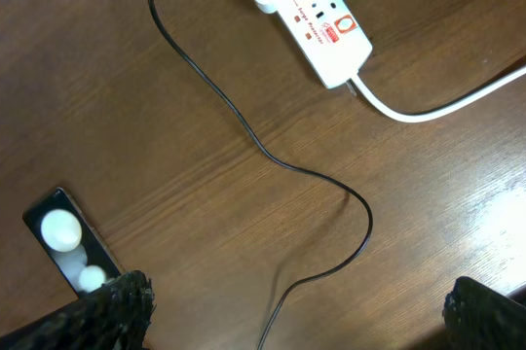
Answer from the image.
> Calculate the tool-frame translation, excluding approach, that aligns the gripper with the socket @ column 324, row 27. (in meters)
right: 0.022 meters; up: 0.074 meters
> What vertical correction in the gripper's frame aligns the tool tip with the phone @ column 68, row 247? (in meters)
down: 0.184 meters
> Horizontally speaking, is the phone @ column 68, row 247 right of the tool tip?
nope
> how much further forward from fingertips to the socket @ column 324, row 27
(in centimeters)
approximately 30.6 centimeters
